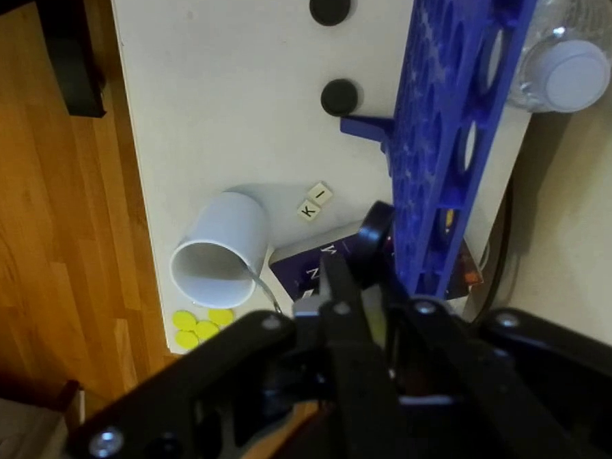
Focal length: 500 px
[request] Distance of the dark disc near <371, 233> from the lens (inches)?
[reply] roughly 6.5 in
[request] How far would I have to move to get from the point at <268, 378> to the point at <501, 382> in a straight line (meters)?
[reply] roughly 0.050 m
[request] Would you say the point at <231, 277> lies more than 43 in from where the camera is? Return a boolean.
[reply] false
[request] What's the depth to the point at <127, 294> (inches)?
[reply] roughly 59.6 in
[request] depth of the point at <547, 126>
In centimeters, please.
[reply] roughly 49.6 cm
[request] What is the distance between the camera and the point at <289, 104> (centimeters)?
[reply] roughly 44.5 cm
